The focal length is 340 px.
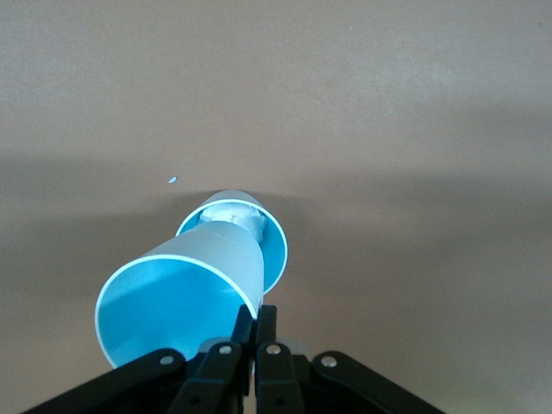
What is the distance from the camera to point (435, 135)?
30.6 cm

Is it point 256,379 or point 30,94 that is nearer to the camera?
point 256,379

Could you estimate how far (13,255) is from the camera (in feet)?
0.925

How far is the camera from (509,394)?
405 millimetres

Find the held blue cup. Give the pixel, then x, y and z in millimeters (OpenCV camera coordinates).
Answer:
(177,294), at (-61, 51, 201)

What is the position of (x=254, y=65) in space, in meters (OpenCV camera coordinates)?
(-0.020, -0.118, 0.270)

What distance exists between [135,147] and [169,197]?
48mm

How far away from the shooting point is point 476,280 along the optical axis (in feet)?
1.162

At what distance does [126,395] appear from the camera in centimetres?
9.4

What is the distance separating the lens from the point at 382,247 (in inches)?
12.92

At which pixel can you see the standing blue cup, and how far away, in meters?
(274, 238), 0.306 meters

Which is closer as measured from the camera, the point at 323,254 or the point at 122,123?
the point at 122,123

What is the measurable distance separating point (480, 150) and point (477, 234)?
8.5 centimetres

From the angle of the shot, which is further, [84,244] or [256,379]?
[84,244]

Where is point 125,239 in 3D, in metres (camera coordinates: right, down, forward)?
(-0.134, 0.025, 0.292)

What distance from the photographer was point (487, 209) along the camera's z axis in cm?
33.4

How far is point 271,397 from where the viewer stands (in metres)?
0.087

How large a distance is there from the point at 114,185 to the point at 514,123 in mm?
368

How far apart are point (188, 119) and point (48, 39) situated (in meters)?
0.113
